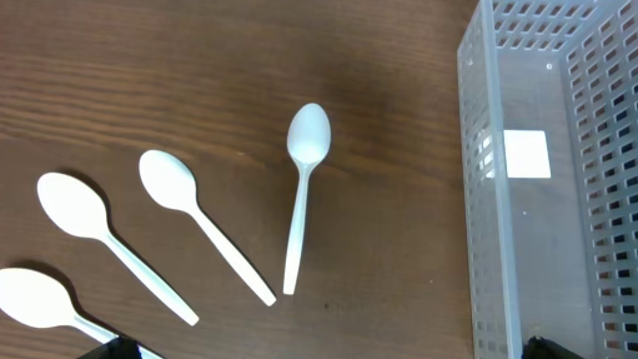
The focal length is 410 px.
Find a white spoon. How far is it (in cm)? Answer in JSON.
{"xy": [73, 204], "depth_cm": 32.5}
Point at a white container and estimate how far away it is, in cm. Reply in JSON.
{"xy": [587, 279], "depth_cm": 34.2}
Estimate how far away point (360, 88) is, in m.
0.37
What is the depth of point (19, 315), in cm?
30.6
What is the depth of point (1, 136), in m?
0.34
